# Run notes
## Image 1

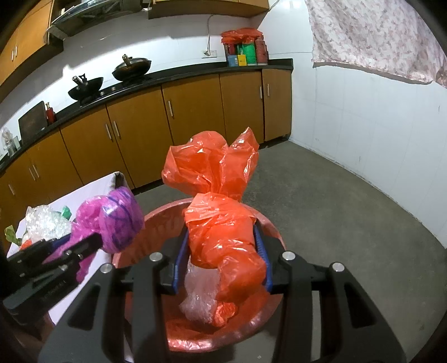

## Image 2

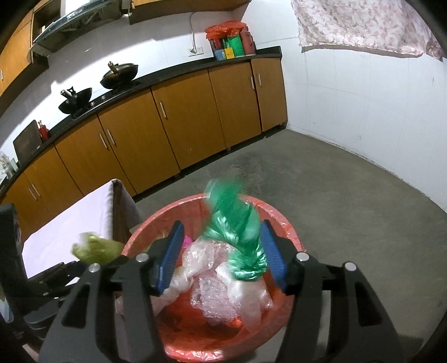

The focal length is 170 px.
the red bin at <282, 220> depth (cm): 24
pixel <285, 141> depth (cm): 142
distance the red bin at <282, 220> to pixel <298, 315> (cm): 20
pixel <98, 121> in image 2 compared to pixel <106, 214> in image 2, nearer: pixel <106, 214> in image 2
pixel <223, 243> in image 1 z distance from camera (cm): 9
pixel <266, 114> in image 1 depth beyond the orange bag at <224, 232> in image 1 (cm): 127
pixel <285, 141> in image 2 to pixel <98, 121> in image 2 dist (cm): 146
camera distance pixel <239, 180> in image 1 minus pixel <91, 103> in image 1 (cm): -61
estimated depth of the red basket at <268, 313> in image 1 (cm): 15
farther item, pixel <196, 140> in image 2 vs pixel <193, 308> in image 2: pixel <196, 140> in image 2
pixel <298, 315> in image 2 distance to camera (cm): 4
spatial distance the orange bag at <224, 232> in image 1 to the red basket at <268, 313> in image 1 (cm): 15
